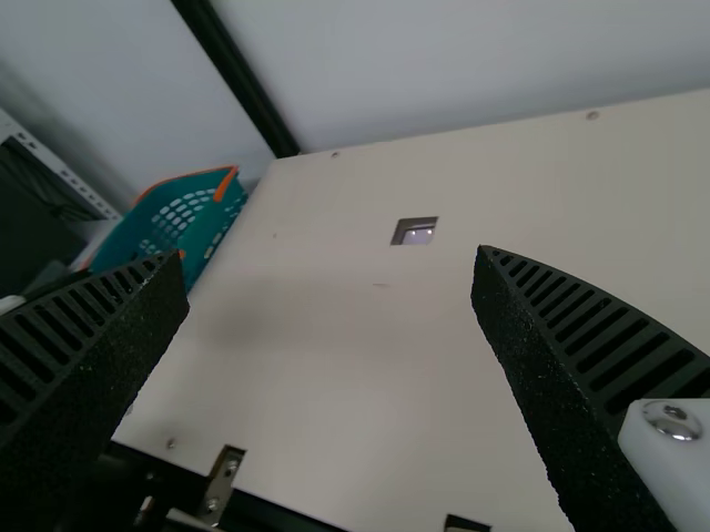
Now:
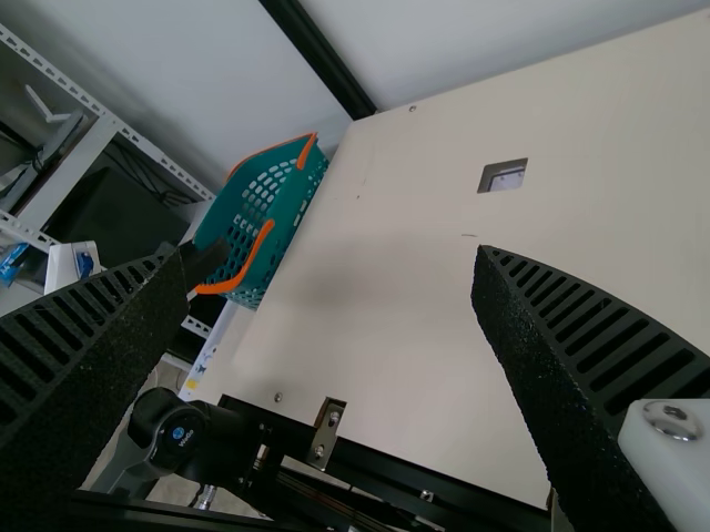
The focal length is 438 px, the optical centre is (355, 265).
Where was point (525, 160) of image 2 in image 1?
[436, 218]
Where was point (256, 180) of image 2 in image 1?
[169, 205]
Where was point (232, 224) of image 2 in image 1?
[137, 248]
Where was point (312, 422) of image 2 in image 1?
[207, 472]
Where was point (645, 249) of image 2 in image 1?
hidden
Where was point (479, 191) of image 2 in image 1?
[392, 243]
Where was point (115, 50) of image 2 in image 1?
[19, 48]
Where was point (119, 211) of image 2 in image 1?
[2, 222]
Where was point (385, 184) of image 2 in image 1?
[303, 226]
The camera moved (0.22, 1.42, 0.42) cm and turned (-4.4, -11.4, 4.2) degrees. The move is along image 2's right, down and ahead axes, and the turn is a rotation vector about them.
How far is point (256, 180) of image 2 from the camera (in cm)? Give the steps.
In image 1: (169, 205)
Lens distortion: small
With the camera's turn undone = (169, 205) rotated by (4.4, 11.4, -4.2) degrees = (259, 185)
Parallax in y = 185 - 180 = 5 px, too small to triangulate
Depth by eye ≈ 107.3 cm
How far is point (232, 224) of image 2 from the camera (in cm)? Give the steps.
In image 1: (137, 248)
Lens distortion: small
With the camera's turn undone = (137, 248) rotated by (4.4, 11.4, -4.2) degrees = (235, 228)
Parallax in y = 228 - 224 = 4 px, too small to triangulate
Depth by eye ≈ 101.7 cm
